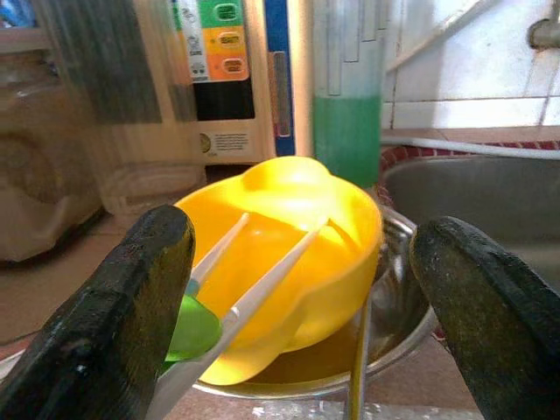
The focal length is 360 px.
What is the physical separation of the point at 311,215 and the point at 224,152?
0.147 metres

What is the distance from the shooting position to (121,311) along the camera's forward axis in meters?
0.061

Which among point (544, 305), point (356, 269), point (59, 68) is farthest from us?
point (59, 68)

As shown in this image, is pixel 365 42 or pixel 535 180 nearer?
pixel 365 42

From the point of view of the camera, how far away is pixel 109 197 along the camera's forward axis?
0.292 meters

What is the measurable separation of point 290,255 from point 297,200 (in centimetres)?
7.1

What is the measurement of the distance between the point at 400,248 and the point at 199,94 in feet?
0.697

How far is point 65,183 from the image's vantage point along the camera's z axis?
0.252 m

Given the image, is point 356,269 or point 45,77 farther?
point 45,77

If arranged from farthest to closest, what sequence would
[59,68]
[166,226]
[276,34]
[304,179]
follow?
[276,34] → [59,68] → [304,179] → [166,226]

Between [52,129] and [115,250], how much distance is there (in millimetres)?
213

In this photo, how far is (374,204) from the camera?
172 mm

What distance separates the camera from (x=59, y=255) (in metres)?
0.259

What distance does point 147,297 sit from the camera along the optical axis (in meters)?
0.070

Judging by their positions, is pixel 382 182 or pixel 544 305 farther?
pixel 382 182

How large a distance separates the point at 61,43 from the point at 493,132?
0.480m

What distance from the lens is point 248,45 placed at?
0.930 feet

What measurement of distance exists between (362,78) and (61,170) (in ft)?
0.781

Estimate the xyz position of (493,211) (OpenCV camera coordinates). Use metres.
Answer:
(0.261, 0.001, 0.432)

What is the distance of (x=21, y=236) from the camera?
0.230 meters

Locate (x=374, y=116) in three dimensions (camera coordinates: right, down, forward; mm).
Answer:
(80, -81, 304)

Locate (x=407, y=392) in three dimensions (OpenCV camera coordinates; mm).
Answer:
(52, 77, 146)

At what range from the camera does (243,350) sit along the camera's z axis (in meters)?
0.118
